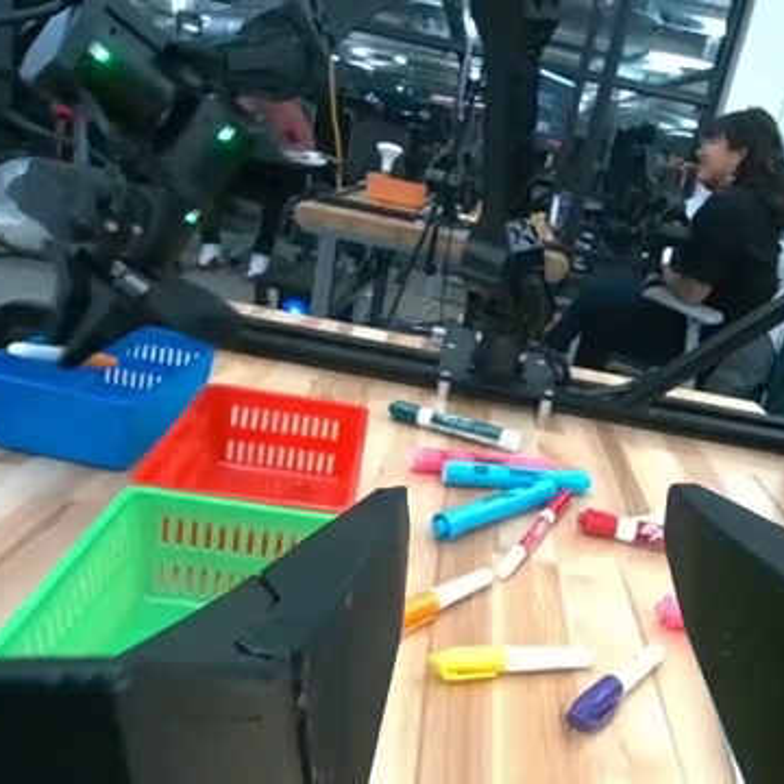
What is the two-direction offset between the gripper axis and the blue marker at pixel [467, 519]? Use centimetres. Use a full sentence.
The in-plane displacement from the gripper axis to the blue marker at pixel [467, 519] amounts to 2.0 cm left and 18.3 cm down.
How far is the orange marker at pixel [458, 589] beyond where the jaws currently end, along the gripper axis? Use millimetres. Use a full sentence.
The approach-axis offset between the TCP and the orange marker at pixel [458, 589] is 249 mm.
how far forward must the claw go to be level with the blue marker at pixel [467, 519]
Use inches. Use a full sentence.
The approach-axis offset between the TCP and the blue marker at pixel [467, 519] is 12.7 in.
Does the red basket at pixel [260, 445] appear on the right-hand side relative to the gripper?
No
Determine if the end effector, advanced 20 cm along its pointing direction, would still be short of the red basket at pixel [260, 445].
Yes
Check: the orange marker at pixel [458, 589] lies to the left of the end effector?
Yes
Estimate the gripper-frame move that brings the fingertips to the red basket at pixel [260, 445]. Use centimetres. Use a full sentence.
Measured from the fingertips in the end effector's frame, the red basket at pixel [260, 445] lies 16.8 cm left, 14.8 cm down and 36.6 cm forward.
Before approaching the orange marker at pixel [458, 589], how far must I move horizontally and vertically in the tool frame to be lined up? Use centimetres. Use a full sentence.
The alignment correction needed for the orange marker at pixel [458, 589] in the end effector's frame is 2.3 cm left and 18.7 cm down.
